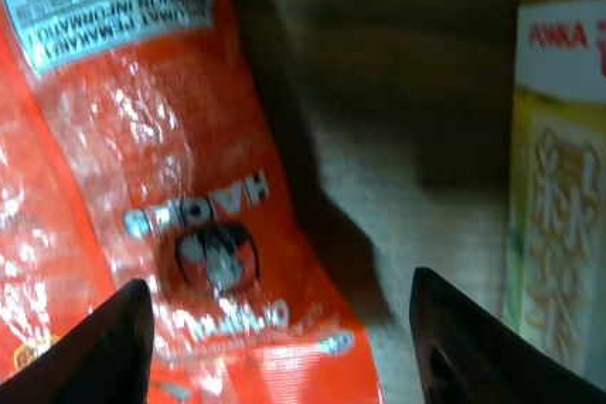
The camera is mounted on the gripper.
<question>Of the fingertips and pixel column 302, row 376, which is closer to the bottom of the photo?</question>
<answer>pixel column 302, row 376</answer>
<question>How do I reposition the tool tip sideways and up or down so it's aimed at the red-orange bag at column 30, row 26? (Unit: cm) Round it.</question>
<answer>5 centimeters left and 5 centimeters up</answer>
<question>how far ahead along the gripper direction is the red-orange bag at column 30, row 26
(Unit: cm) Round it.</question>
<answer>2 centimeters</answer>
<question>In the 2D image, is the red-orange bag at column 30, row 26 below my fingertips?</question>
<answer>no</answer>
